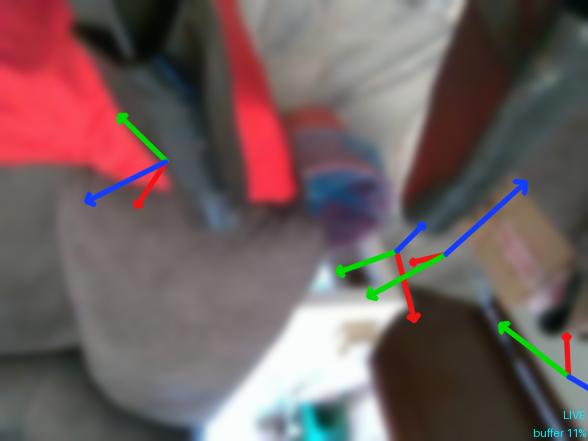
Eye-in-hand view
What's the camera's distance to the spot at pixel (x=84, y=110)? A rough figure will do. 248 millimetres
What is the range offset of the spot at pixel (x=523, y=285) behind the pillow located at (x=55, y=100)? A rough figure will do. 602 millimetres
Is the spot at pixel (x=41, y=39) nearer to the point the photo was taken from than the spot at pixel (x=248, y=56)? yes
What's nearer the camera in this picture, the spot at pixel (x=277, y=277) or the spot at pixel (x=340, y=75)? the spot at pixel (x=277, y=277)
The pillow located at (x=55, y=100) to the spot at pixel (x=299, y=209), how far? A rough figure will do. 213 millimetres
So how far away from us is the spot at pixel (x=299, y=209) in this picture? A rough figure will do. 356 millimetres
